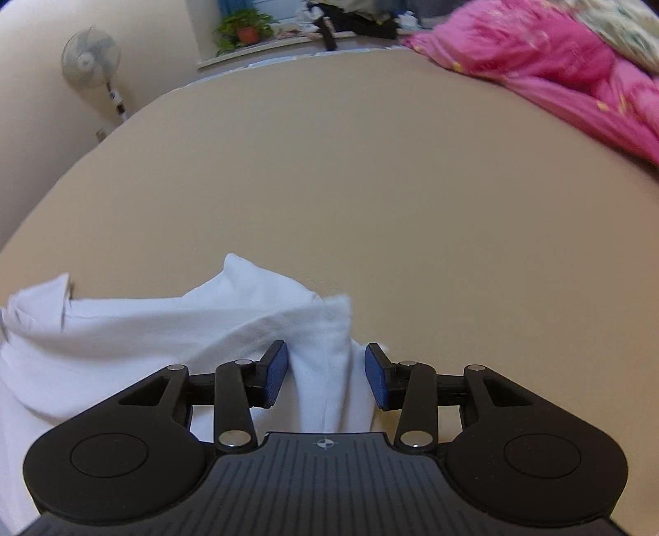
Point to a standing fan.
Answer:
[90, 62]

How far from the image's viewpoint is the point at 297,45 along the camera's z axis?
59.37 inches

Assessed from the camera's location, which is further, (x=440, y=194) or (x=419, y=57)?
(x=419, y=57)

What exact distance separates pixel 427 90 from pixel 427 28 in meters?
1.346

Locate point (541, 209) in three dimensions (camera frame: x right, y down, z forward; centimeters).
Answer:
(25.0, -8.2, 29.9)

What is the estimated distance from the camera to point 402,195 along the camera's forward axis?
1.109ft

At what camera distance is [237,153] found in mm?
480

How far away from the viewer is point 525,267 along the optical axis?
0.248m

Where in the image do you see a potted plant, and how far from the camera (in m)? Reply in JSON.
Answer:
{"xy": [243, 28], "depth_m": 1.593}

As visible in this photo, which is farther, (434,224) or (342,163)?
(342,163)

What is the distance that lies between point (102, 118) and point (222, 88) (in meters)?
1.445

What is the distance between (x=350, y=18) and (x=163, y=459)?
6.850ft

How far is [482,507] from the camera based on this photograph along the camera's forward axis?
3.8 centimetres

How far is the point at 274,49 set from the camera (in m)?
1.529

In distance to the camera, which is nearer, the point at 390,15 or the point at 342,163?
the point at 342,163

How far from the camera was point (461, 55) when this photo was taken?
2.209 ft

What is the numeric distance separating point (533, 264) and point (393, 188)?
181mm

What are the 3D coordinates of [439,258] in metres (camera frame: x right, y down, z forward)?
(0.098, -0.018, 0.269)

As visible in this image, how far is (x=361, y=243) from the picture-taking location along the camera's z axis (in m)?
0.294
